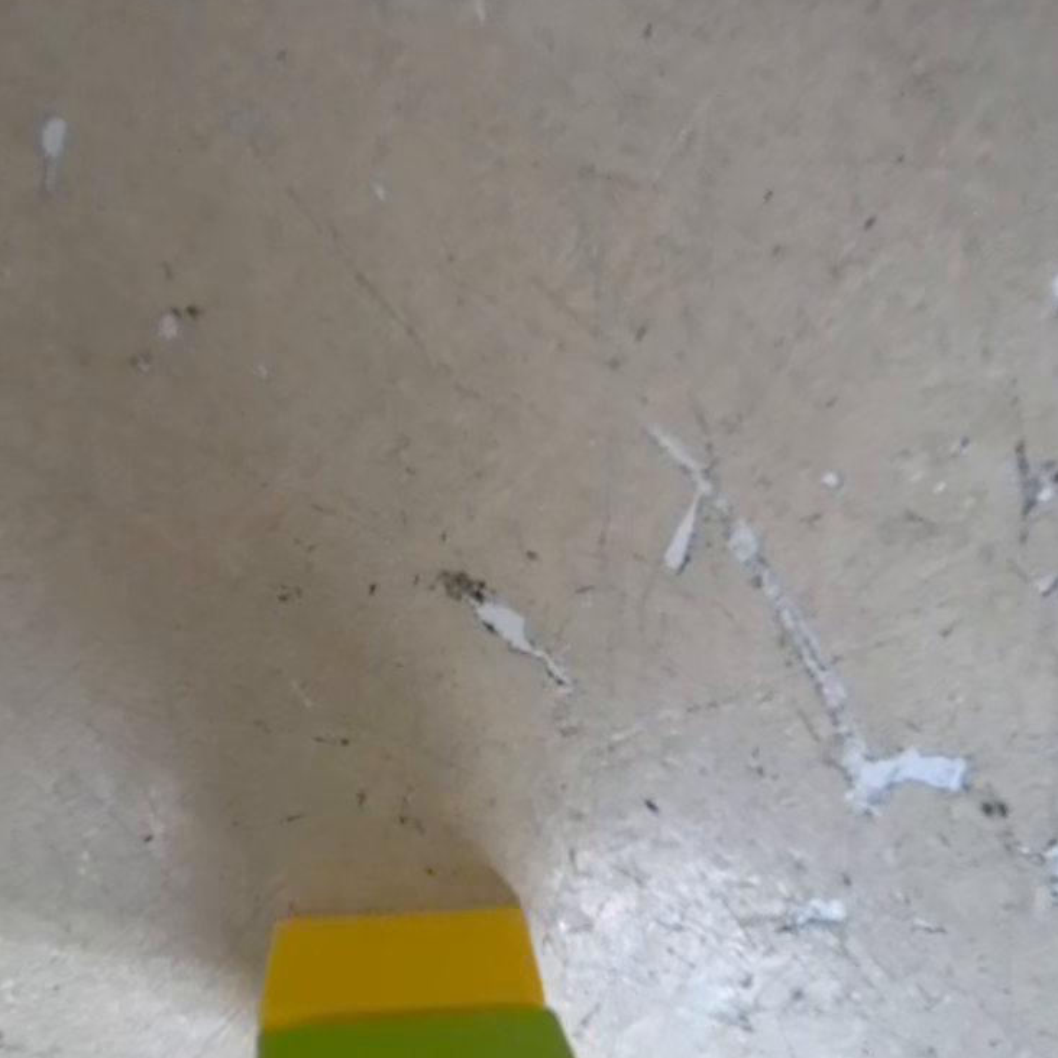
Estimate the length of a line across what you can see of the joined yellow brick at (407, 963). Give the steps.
True size ≈ 3.1 cm
Edges: (268, 975), (534, 953)
Size in pixels = √((534 - 268)² + (975 - 953)²) = 267 px
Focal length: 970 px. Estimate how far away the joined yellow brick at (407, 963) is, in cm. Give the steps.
Depth = focal length × true size / size in pixels = 970 × 3.1 / 267 = 11.3 cm
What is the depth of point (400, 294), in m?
0.11
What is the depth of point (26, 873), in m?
0.12
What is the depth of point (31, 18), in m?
0.10
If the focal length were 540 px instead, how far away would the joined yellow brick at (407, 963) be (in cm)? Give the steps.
Depth = focal length × true size / size in pixels = 540 × 3.1 / 267 = 6.3 cm
